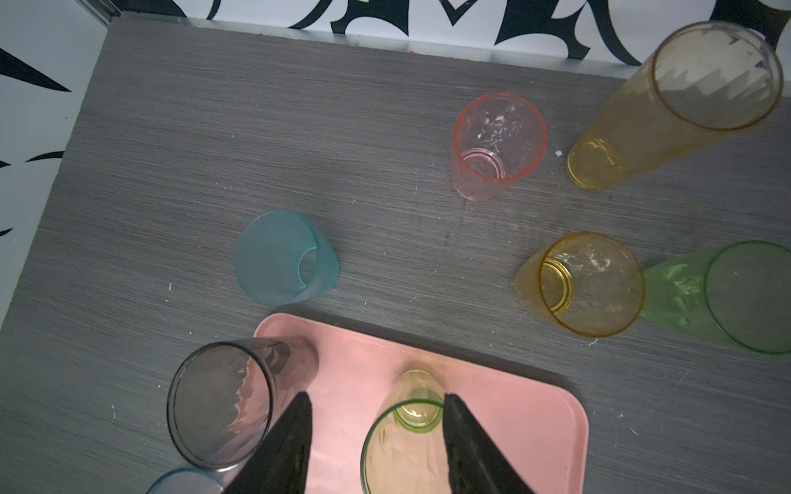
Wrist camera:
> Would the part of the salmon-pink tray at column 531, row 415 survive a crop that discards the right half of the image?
no
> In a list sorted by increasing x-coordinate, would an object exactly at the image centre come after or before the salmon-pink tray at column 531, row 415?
before
